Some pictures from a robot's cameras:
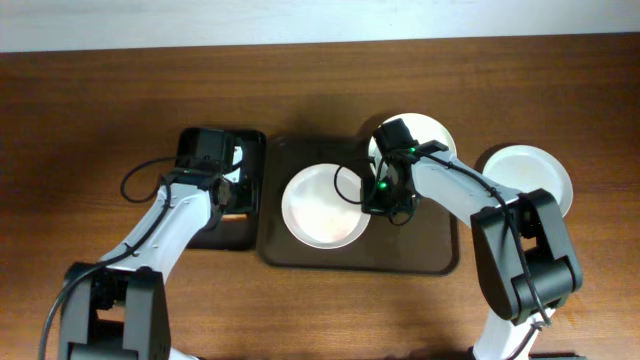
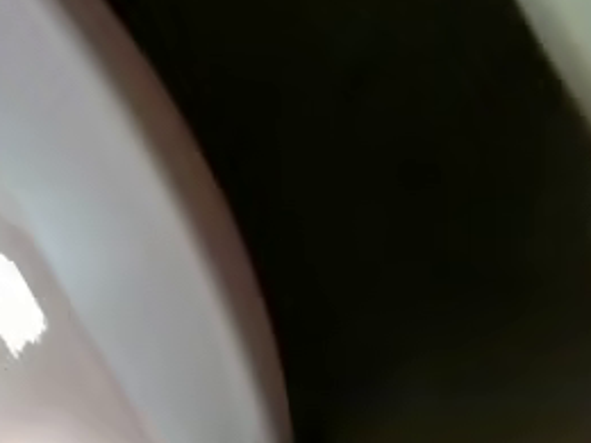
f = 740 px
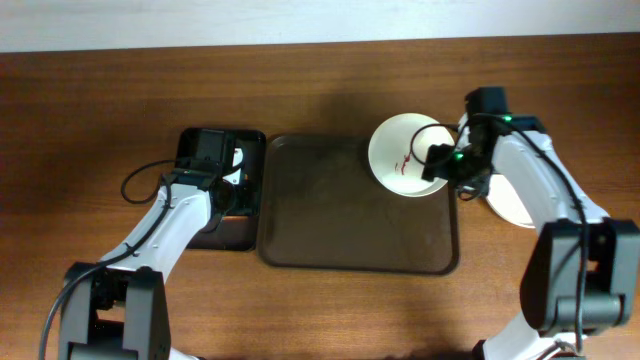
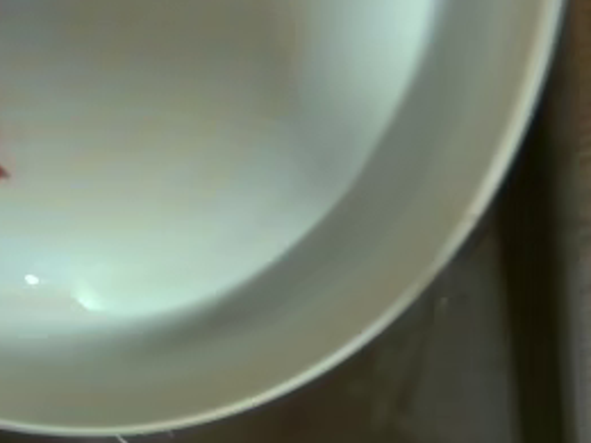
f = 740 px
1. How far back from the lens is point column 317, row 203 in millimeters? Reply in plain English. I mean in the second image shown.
I'd estimate 84 mm.
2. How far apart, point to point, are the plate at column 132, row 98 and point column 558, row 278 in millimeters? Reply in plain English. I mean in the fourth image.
Around 88 mm, point to point.
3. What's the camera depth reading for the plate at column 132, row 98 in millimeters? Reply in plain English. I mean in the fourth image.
Somewhere near 139 mm.
